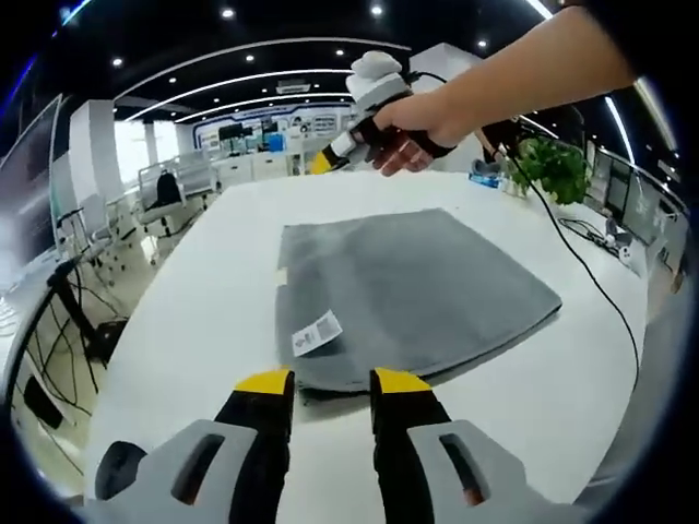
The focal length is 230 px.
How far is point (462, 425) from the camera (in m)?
0.057
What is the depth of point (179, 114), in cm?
426.9
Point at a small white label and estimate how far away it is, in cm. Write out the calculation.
Pixel: (316, 334)
Opposite edges: (292, 350), (338, 320)
Span in pixels = √((338 - 292)² + (350 - 320)²) = 55 px
Real span ≈ 5.3 cm
Distance = focal length · real span / span in pixels = 230 · 5.3 / 55 = 22.2 cm
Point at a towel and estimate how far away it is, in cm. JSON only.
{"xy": [421, 295], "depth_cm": 26.4}
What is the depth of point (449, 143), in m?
0.212
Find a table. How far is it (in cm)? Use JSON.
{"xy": [218, 273], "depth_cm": 31.6}
